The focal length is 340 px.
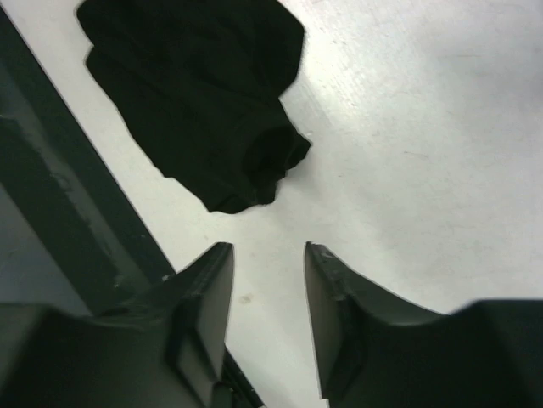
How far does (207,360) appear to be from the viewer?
95 millimetres

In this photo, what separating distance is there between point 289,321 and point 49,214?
0.321 metres

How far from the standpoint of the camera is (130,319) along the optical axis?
0.212 feet

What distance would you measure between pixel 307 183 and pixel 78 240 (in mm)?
290

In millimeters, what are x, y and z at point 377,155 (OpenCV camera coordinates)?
(109, -49, 340)

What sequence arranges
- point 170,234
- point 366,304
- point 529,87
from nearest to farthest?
point 366,304 → point 529,87 → point 170,234

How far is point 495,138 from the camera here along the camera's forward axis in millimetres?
321

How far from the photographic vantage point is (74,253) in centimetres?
41.5

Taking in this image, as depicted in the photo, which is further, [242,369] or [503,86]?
[242,369]

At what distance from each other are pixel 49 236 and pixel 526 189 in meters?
0.540

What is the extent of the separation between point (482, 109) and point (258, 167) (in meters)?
0.223

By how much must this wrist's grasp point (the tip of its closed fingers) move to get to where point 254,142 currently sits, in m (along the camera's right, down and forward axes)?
(-0.012, -0.075, 0.161)

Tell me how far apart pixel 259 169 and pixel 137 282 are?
218 millimetres

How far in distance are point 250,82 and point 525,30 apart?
0.834 ft

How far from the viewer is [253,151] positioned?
0.316m

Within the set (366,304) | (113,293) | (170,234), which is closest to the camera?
(366,304)

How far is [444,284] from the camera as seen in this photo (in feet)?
1.174

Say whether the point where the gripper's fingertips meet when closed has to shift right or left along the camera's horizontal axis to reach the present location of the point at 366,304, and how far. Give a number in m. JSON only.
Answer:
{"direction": "right", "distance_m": 0.025}

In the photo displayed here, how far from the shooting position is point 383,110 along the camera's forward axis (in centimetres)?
33.0

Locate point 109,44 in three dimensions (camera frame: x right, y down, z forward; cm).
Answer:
(-14.7, -14.5, 30.4)

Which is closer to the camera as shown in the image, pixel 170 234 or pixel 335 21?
pixel 335 21

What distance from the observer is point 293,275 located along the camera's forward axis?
380 millimetres

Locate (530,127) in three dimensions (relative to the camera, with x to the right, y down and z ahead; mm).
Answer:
(249, -72, 315)

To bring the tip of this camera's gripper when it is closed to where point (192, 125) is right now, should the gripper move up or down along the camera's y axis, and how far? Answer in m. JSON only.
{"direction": "up", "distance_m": 0.092}

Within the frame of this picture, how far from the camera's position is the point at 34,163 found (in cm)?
39.7

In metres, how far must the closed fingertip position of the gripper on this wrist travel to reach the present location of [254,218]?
0.224
